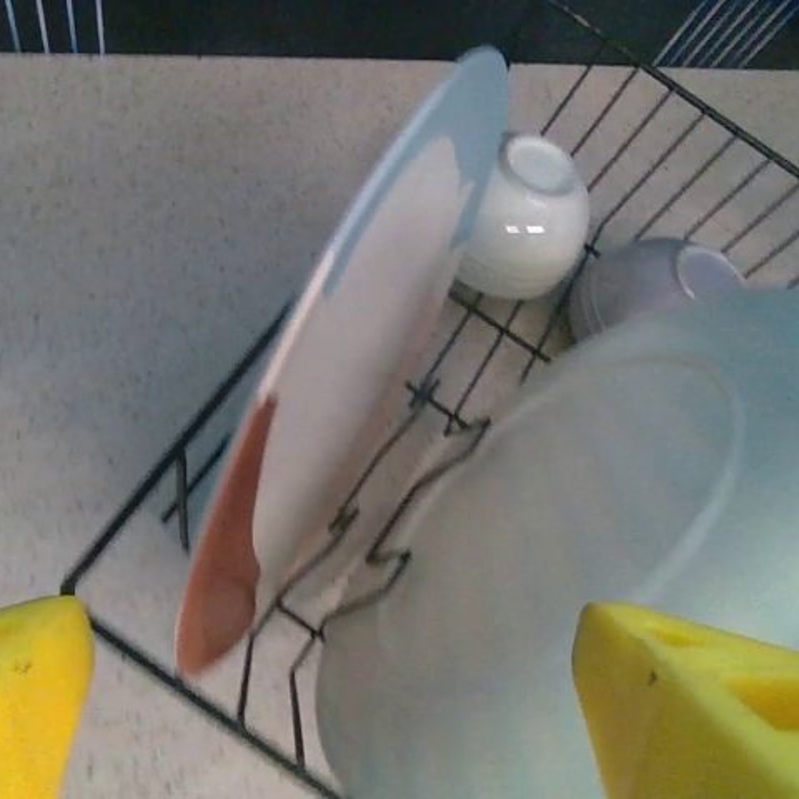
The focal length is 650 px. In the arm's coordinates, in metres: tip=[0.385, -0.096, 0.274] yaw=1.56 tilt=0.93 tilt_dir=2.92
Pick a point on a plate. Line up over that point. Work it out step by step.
Plate: pixel (666, 473)
Spot straight below the gripper: (212, 669)
Gap right in the image ≈ 0.141 m
Gap up in the image ≈ 0.063 m
Image right, in the arm's axes = (cos(yaw), sin(yaw)) = (cos(1.56), sin(1.56)) = (0.011, 1.000)
Image up, in the arm's axes = (-sin(yaw), cos(yaw)) = (-1.000, 0.011)
Move = gap right · image right + gap up · image up = 0.141 · (0.011, 1.000) + 0.063 · (-1.000, 0.011) = (-0.061, 0.142) m
Target = tip + move = (0.385, -0.096) + (-0.061, 0.142) = (0.324, 0.046) m
Distance to move = √((-0.061)² + 0.142²) = 0.155 m
Lined up to begin with (within 0.02 m)? 0.155 ≥ 0.02, so no
